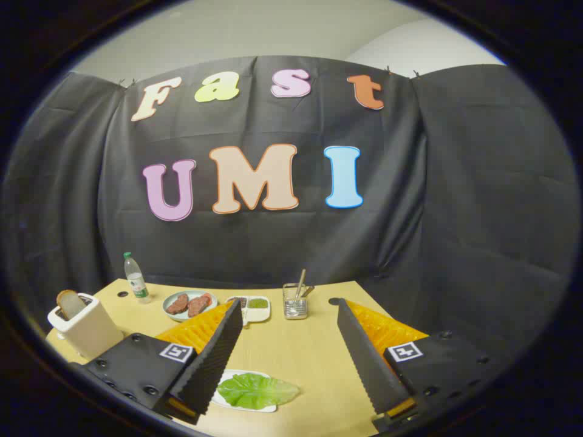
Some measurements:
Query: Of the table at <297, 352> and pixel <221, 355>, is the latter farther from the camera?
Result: no
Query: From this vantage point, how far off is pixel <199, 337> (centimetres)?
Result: 7.9 centimetres
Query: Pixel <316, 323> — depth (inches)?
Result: 21.0 inches
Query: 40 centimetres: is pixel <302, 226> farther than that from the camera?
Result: yes
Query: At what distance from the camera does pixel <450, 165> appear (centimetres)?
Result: 62.3 centimetres
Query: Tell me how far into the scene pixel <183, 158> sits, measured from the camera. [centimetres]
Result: 74.5 centimetres
